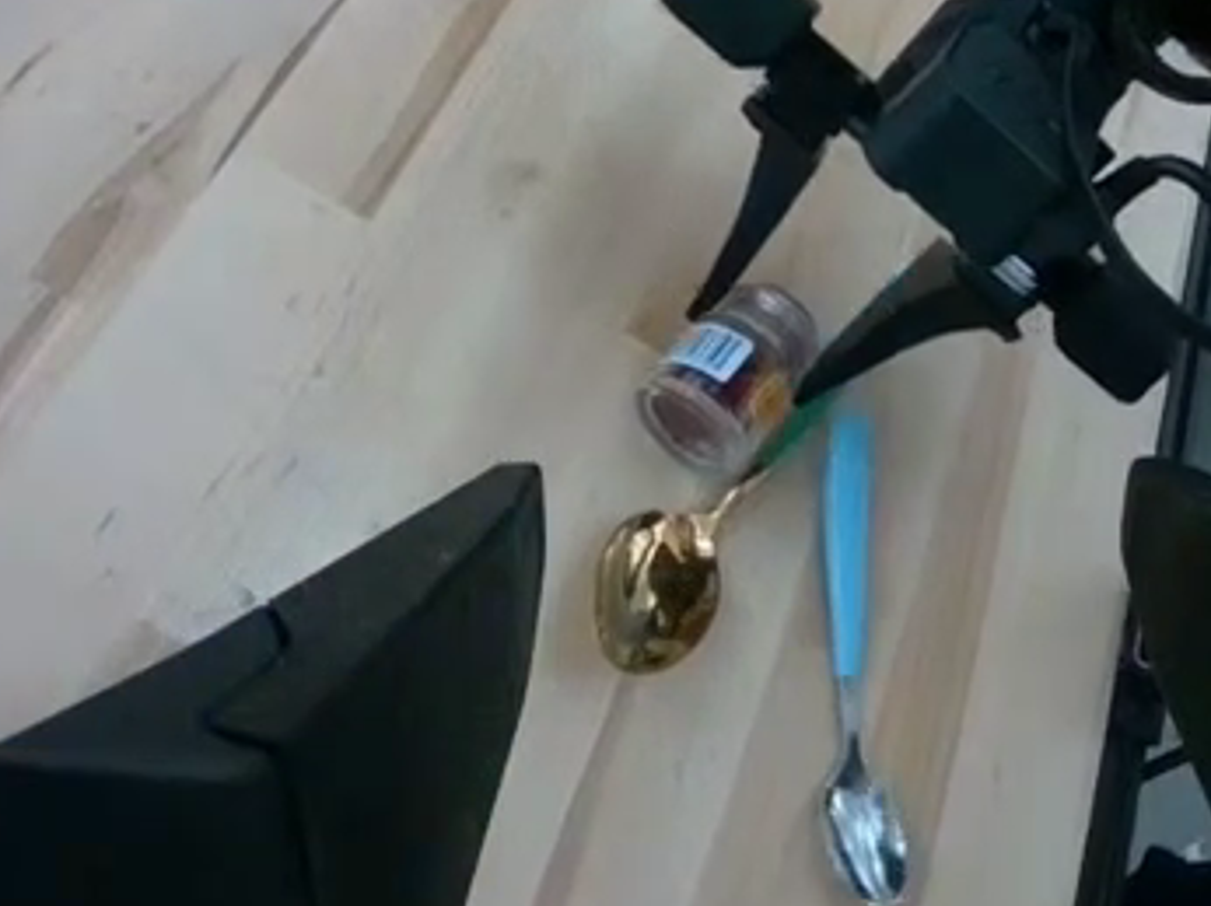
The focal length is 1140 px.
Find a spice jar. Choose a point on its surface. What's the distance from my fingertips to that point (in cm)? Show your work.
Where the fingertips would meet: pixel (842, 506), depth ~ 11.0 cm
Spice jar: pixel (715, 390), depth ~ 34.2 cm
Ahead = object depth - fingertip depth = 34.2 - 11.0 = 23.2 cm
Right of the fingertips ~ -1.7 cm
Down from the fingertips ~ 0.5 cm
Distance = sqrt(ahead**2 + right**2 + down**2) = sqrt(23.2**2 + (-1.7)**2 + 0.5**2) = 23.3 cm
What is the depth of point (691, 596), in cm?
33.6
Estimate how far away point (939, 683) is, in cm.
39.2
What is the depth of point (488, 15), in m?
0.389
